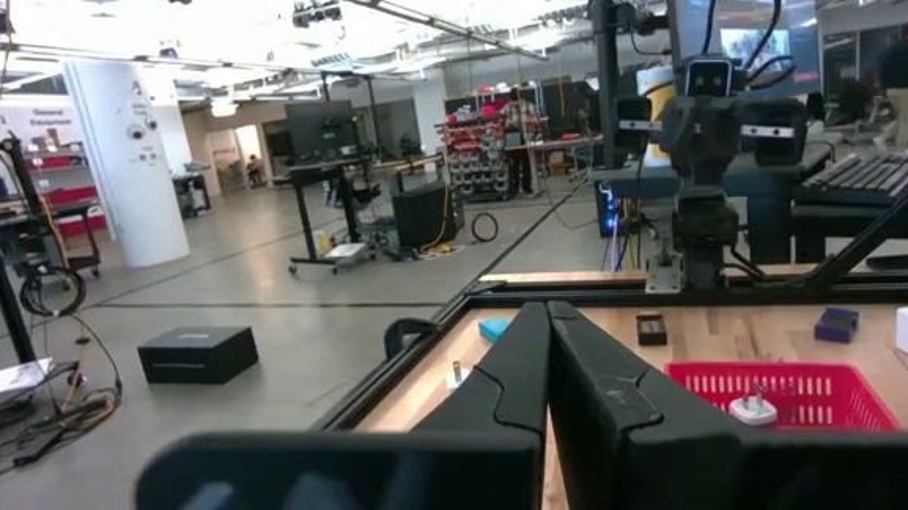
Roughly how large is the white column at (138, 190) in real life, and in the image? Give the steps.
True span ≈ 185.6 cm
Edges: (99, 62), (160, 263)
Apparent span = √((160 − 99)² + (263 − 62)²) = 210 px
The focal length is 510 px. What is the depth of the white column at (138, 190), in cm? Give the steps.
Distance from the camera = focal length × true span / apparent span = 510 × 185.6 / 210 = 450.7 cm
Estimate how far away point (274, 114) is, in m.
5.472
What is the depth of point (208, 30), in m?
4.964
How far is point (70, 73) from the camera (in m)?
4.320
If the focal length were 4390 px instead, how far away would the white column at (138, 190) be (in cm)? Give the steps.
Distance from the camera = focal length × true span / apparent span = 4390 × 185.6 / 210 = 3879.9 cm
